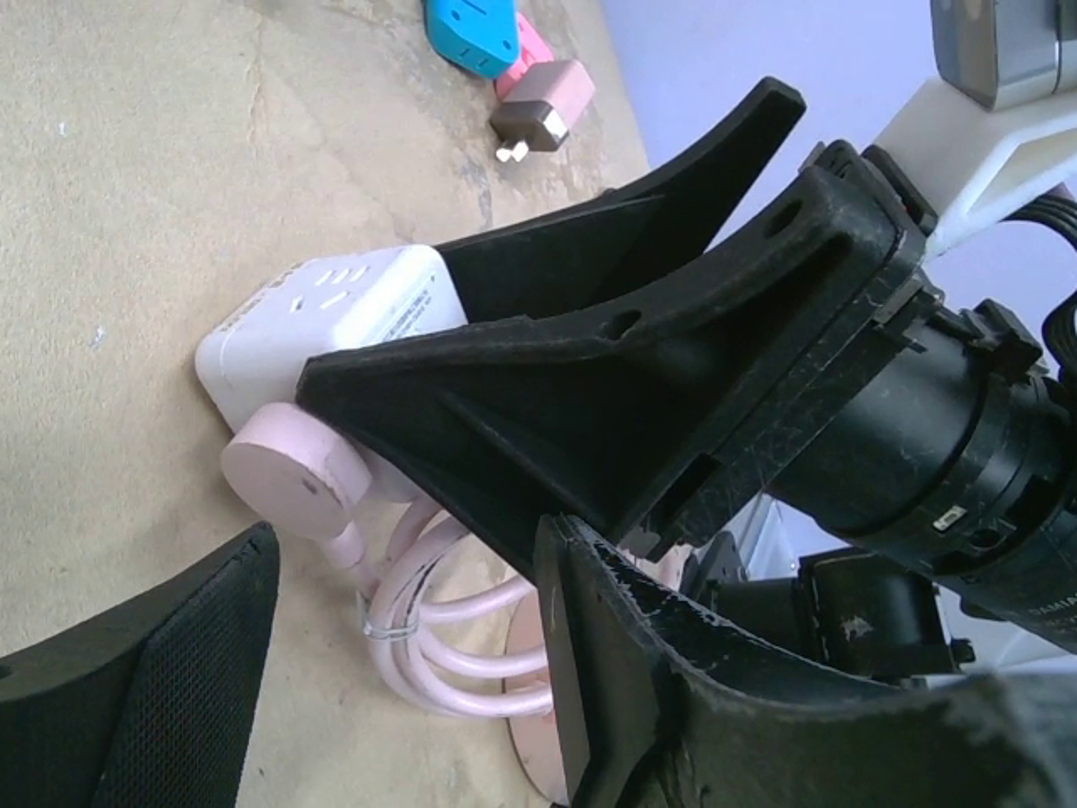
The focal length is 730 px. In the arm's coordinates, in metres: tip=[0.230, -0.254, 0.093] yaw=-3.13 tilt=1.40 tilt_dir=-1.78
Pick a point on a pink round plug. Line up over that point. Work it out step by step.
Pink round plug: pixel (295, 470)
Going straight down, the gripper lands at: (181, 582)
Gap right in the image ≈ -0.005 m, after correcting for the viewing angle (in raw pixels, the point is right of the landing spot)
Gap up in the image ≈ 0.019 m
Image right, in the arm's axes = (cos(yaw), sin(yaw)) = (cos(-3.13), sin(-3.13)) = (-1.000, -0.012)
Image up, in the arm's axes = (-sin(yaw), cos(yaw)) = (0.012, -1.000)
Move = gap right × image right + gap up × image up = -0.005 × (-1.000, -0.012) + 0.019 × (0.012, -1.000) = (0.005, -0.019) m
Goal = tip + move = (0.230, -0.254) + (0.005, -0.019) = (0.235, -0.273) m
Length of the move = √(0.005² + (-0.019)²) = 0.01965 m
Lined up before the move (within 0.02 m)? 0.01965 < 0.02, so yes
